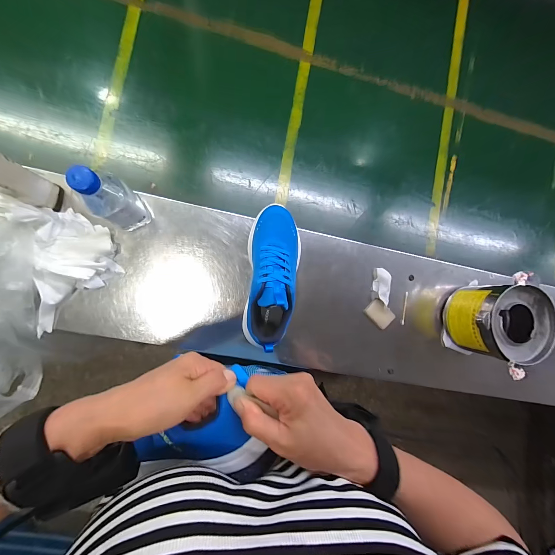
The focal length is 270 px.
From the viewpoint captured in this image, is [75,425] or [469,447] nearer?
[75,425]

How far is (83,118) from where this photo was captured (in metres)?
0.50

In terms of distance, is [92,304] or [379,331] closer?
[92,304]

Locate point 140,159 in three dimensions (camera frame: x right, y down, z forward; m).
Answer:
(-0.263, -0.227, 0.510)

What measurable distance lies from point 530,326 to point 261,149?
614mm

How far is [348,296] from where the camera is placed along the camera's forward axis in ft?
1.76

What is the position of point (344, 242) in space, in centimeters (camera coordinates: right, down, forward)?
(13.6, -7.1, 53.4)

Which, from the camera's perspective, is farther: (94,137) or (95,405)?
(94,137)

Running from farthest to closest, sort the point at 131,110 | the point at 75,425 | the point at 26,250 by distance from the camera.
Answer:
the point at 131,110
the point at 26,250
the point at 75,425

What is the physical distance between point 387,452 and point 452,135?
2.254ft

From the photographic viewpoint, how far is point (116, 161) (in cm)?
50.3

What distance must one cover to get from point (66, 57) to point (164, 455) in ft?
2.25

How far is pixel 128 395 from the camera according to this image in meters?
0.20

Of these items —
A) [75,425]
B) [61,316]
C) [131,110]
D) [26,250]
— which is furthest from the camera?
[131,110]

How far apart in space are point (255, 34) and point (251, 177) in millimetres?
301

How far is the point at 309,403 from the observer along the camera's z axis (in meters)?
0.22

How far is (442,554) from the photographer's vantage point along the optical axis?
9.44 inches

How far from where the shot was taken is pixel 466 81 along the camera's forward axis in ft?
2.03

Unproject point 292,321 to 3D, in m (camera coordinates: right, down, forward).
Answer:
(0.030, 0.092, 0.547)

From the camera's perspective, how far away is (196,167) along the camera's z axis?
1.730ft

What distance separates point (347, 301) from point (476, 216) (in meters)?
0.39

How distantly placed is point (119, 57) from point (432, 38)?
705mm

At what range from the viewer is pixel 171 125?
0.53 m
